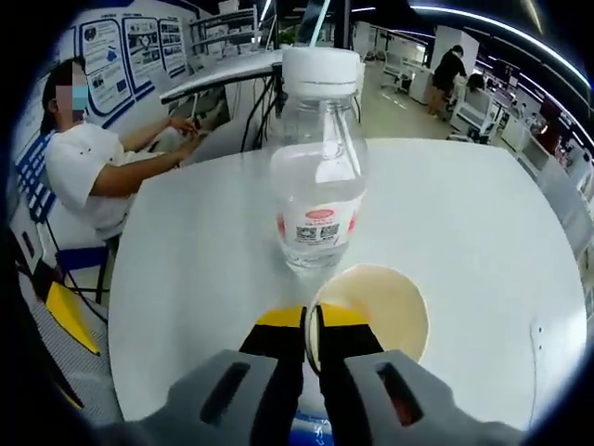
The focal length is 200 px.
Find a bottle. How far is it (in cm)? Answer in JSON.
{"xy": [318, 162], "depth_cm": 8.0}
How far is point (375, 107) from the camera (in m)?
2.472
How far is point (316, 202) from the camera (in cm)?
8.9
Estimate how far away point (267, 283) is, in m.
0.176
